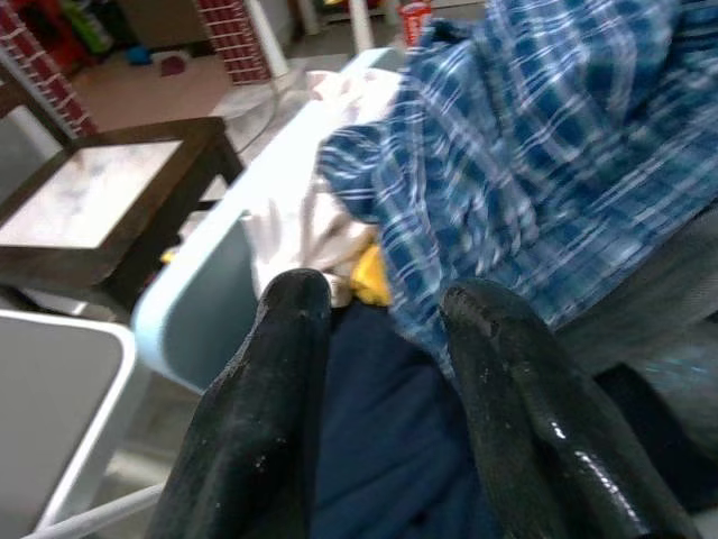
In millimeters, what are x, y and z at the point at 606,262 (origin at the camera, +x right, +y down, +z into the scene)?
(94, -3, 176)

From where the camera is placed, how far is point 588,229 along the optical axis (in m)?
0.18

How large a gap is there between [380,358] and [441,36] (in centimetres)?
19.9

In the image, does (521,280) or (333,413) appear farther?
(333,413)

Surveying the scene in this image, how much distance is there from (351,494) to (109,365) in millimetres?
459

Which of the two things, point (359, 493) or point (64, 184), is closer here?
point (359, 493)

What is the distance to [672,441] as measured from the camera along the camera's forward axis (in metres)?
0.24

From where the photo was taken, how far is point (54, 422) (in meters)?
0.54

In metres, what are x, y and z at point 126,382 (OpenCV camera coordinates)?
(-0.286, 0.135, 0.552)

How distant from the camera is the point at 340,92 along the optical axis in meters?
0.37

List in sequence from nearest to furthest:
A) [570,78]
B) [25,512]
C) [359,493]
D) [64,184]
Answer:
[570,78], [359,493], [25,512], [64,184]

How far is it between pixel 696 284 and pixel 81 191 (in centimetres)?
97.3

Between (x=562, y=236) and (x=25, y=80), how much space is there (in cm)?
125.5

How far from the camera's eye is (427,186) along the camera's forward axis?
0.665ft

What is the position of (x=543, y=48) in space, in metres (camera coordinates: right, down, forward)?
(0.077, -0.094, 0.193)

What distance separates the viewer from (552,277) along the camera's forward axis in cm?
18.6

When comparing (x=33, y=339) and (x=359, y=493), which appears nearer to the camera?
(x=359, y=493)

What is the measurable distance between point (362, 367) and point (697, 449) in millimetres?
180

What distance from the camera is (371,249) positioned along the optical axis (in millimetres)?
334

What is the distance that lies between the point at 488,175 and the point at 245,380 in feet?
0.52

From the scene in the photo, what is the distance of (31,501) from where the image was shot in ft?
1.59

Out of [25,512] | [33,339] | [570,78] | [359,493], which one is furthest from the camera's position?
[33,339]

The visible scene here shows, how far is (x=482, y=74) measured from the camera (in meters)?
0.20
